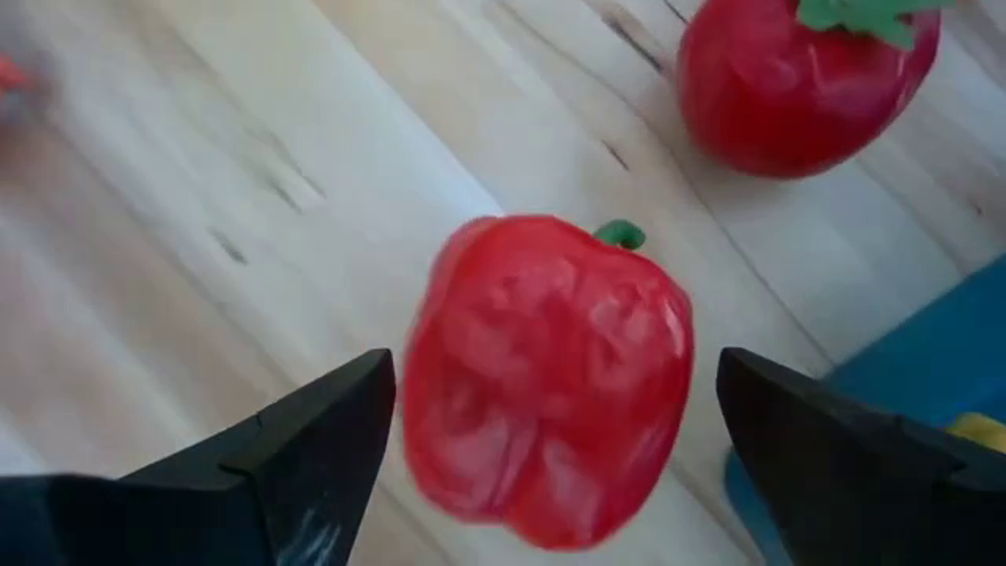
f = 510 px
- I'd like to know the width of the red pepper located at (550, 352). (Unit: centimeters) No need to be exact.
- 7 cm
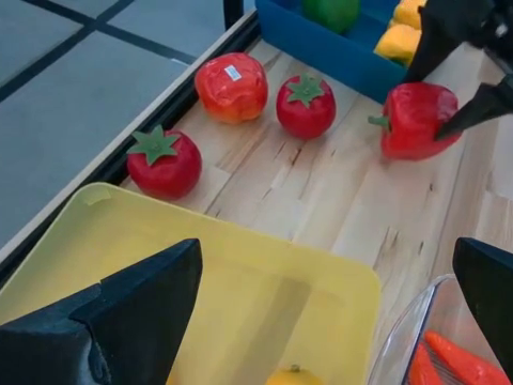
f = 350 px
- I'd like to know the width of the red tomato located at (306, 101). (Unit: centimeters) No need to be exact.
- 6 cm
